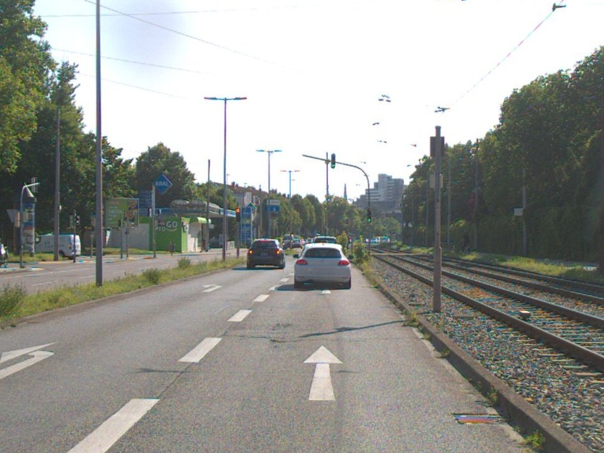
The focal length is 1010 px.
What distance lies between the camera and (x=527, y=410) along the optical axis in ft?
28.3

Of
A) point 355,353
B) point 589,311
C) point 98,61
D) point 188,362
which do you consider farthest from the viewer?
point 98,61

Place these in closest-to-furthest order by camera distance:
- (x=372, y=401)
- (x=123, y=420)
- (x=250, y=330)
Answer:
(x=123, y=420) < (x=372, y=401) < (x=250, y=330)

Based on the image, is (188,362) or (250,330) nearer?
(188,362)

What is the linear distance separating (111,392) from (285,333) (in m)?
6.52

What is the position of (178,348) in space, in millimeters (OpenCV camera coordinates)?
(-1710, 1620, 14016)

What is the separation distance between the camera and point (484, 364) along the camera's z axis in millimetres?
11481

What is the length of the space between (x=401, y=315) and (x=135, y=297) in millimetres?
8313

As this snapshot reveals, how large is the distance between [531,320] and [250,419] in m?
11.1

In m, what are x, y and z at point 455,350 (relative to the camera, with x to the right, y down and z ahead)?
(2.01, 1.55, 13.15)

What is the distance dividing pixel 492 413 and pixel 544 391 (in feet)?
3.13

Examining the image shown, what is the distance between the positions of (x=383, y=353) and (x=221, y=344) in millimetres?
2546

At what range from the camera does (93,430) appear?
26.8ft

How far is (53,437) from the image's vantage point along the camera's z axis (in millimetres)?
7713

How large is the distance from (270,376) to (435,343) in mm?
4317

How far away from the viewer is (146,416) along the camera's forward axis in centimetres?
884

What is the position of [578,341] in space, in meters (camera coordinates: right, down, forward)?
(4.13, 1.64, 14.86)

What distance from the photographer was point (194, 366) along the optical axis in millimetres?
12255

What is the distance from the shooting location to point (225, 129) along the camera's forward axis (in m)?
54.9

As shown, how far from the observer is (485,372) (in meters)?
11.0

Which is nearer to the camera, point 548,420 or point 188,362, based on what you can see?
point 548,420

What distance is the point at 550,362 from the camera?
40.5 ft
